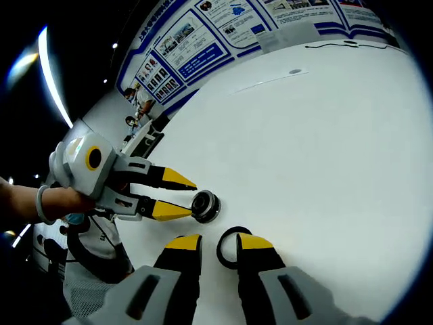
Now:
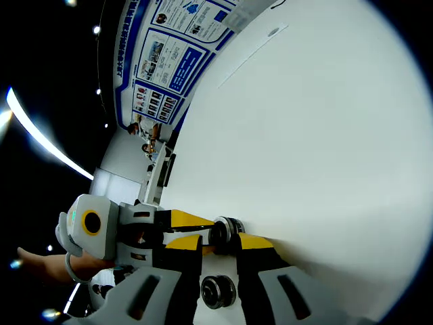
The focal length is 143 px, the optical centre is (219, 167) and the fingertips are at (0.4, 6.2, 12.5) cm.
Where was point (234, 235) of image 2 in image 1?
[215, 207]
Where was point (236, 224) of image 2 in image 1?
[217, 200]
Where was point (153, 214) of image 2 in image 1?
[148, 167]
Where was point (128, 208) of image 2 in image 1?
[123, 158]
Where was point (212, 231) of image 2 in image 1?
[196, 198]
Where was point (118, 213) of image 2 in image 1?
[114, 160]
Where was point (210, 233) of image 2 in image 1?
[193, 200]
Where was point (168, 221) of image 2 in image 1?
[160, 175]
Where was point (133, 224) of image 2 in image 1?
[126, 172]
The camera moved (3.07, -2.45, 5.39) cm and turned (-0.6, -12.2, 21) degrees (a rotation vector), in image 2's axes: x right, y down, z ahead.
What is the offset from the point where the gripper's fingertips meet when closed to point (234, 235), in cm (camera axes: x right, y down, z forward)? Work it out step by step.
In image 1: (215, 207)
Lens distortion: too large to triangulate
Depth: about 12.3 cm
Right of the camera: about 1.4 cm
Down from the camera: about 6.4 cm
From the fingertips = (right, down, depth) - fingertips = (1.4, 6.4, 12.3) - (0.4, 6.2, 12.5) = (1.0, 0.2, -0.2) cm
Is that point where the fingertips would close? yes
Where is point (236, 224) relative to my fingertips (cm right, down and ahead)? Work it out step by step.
In image 1: (217, 200)
Lens distortion: too large to triangulate
Depth: about 13.3 cm
Right of the camera: about 1.7 cm
Down from the camera: about 5.6 cm
From the fingertips = (right, down, depth) - fingertips = (1.7, 5.6, 13.3) - (0.4, 6.2, 12.5) = (1.3, -0.6, 0.8) cm
Is that point where the fingertips would close? maybe
